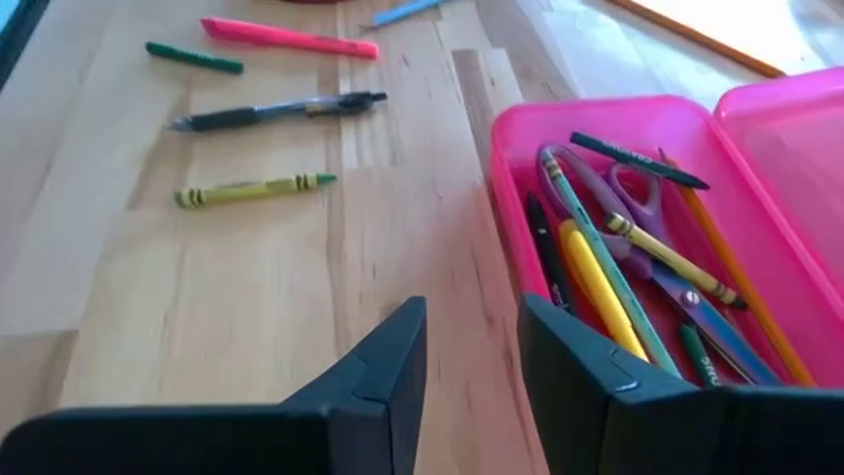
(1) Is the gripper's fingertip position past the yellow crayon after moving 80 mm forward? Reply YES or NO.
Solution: NO
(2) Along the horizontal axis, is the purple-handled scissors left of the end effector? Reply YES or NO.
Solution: NO
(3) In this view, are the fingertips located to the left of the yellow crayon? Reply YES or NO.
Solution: NO
